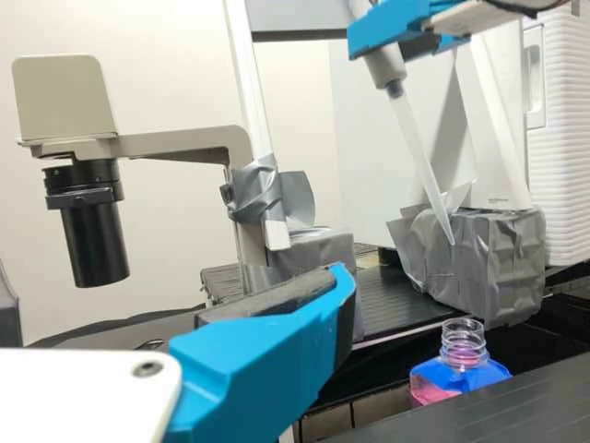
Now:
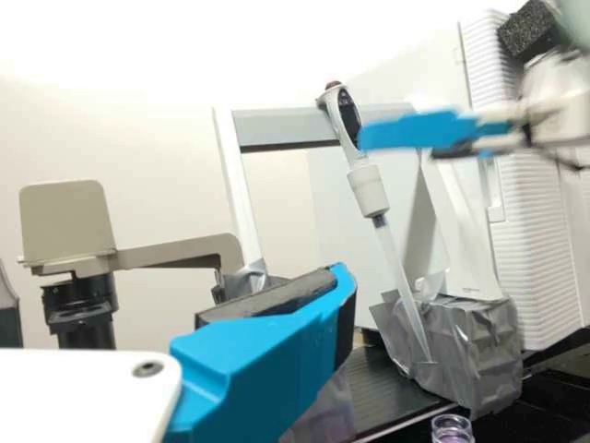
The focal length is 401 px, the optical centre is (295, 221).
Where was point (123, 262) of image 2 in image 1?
[127, 149]
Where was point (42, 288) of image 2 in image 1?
[43, 170]
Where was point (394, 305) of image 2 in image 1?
[412, 221]
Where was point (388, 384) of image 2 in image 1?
[401, 297]
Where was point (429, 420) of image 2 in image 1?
[439, 327]
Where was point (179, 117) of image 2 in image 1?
[195, 27]
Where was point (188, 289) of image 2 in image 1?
[207, 210]
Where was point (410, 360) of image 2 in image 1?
[425, 274]
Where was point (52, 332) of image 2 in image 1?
[52, 207]
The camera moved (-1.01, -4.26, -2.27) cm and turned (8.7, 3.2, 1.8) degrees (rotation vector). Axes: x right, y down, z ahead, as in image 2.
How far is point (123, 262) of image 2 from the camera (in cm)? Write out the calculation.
Match in image 1: (127, 149)
Lens distortion: small
Corrected for the turn = (127, 149) rotated by (-8.7, -3.2, -1.8) degrees = (101, 215)
Disparity in y = 215 − 262 = -47 px
Pixels from centre = 215 − 221 = -6 px
Depth = (focal length × move down − pixels from centre × move ahead) / disparity = (401 × (-4.26) − (-6) × (-2.27)) / (-47) = (-1708.26 − 13.62) / (-47) = -1721.88 / (-47) = 36.6 cm
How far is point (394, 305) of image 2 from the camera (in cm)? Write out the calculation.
Match in image 1: (412, 221)
Lens distortion: small
Corrected for the turn = (412, 221) rotated by (-8.7, -3.2, -1.8) degrees = (390, 279)
Disparity in y = 279 − 305 = -26 px
Pixels from centre = 279 − 221 = 58 px
Depth = (focal length × move down − pixels from centre × move ahead) / disparity = (401 × (-4.26) − 58 × (-2.27)) / (-26) = (-1708.26 − (-131.66)) / (-26) = -1576.6 / (-26) = 60.6 cm
